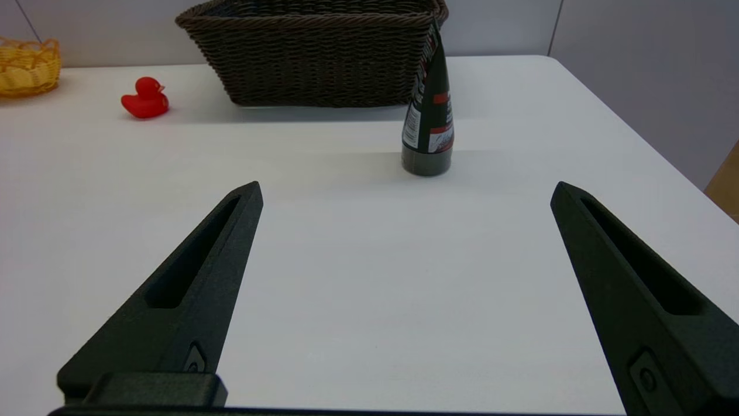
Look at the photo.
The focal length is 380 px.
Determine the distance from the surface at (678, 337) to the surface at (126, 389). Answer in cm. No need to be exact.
About 11 centimetres.

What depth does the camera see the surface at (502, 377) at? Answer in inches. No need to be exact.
About 9 inches.

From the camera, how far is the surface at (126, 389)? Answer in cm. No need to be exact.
About 6 centimetres.

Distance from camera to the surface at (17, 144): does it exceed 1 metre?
No.

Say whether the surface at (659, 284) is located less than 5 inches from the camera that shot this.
Yes.

